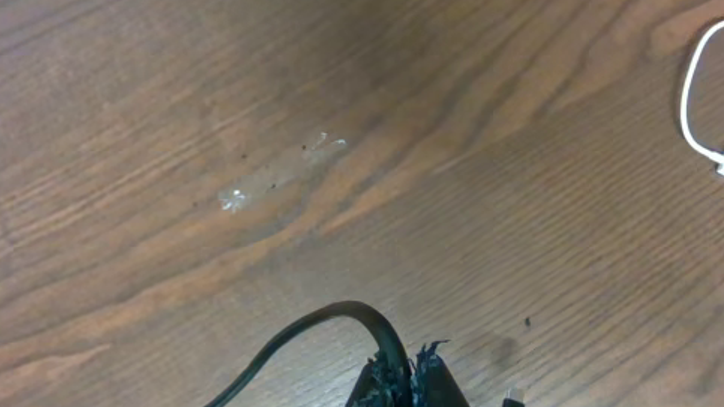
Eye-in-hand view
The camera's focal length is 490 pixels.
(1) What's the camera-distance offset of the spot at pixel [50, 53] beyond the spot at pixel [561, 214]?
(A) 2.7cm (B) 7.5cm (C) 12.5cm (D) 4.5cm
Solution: (D) 4.5cm
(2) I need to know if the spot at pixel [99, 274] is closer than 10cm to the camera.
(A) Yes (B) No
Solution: (B) No
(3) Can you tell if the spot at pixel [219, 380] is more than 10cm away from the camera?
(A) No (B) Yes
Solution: (B) Yes
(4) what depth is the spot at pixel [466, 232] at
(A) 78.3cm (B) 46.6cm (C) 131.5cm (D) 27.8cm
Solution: (D) 27.8cm
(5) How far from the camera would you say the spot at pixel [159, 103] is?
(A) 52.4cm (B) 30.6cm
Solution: (B) 30.6cm
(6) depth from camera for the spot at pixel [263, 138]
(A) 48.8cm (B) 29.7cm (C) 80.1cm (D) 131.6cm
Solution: (B) 29.7cm
